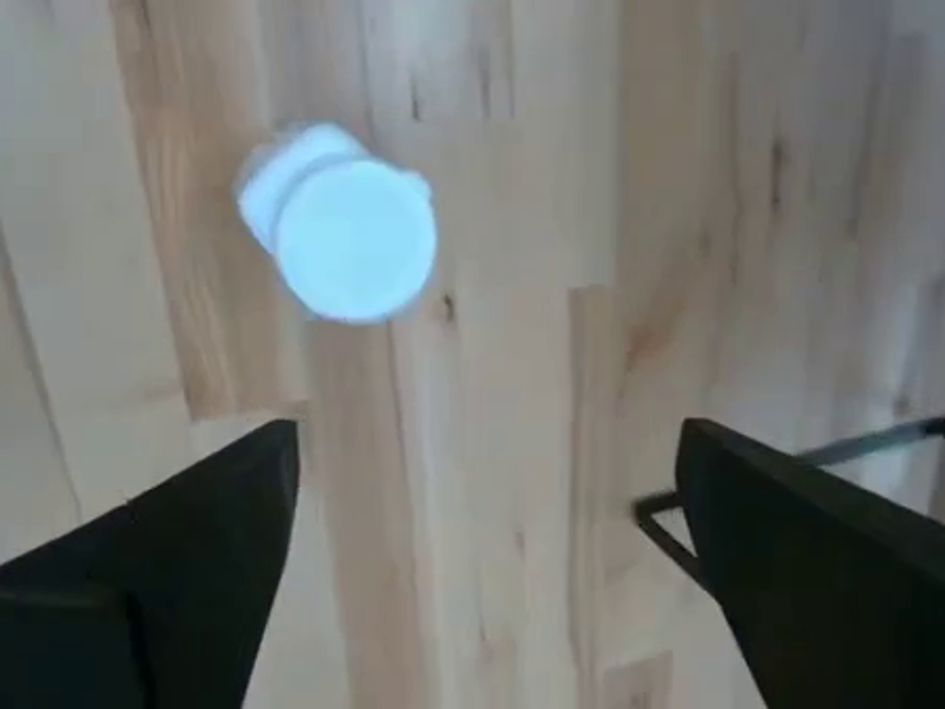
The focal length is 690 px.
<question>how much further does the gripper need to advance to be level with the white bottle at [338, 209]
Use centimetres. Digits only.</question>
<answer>5.9</answer>
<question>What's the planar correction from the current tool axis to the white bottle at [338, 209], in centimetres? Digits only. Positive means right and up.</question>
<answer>-3.0, 2.8</answer>
